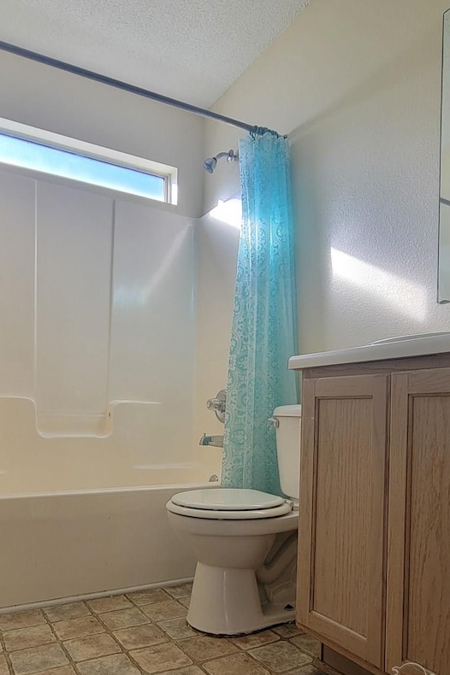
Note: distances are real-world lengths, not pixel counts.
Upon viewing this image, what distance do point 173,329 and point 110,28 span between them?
60.6 inches

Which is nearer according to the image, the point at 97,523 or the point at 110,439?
the point at 97,523

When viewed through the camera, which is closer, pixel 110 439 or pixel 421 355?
pixel 421 355

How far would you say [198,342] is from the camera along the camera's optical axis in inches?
124

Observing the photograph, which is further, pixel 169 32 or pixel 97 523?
pixel 169 32

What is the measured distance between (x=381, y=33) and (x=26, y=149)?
1794 millimetres

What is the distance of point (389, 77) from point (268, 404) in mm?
1302

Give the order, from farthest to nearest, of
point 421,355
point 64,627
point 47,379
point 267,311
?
point 47,379, point 267,311, point 64,627, point 421,355

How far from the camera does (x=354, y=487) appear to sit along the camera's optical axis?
1383 mm

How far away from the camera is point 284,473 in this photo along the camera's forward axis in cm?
206

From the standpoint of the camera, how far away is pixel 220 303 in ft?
9.66

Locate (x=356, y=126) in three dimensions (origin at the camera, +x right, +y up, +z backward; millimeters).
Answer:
(500, 808, -2103)

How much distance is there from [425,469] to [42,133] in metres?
2.50

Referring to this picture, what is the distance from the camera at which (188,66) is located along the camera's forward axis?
2.82 meters

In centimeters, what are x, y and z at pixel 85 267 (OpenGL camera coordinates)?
(-72, 37, -285)

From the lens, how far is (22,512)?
2037 millimetres

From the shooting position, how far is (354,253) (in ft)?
6.82

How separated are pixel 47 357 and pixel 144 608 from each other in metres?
1.25

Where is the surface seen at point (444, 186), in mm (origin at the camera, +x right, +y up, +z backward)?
(682, 471, -1733)

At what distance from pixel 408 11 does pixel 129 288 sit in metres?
1.80

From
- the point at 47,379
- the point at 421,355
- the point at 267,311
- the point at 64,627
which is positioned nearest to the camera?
the point at 421,355

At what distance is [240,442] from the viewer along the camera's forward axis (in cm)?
227

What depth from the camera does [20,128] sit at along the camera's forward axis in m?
2.75
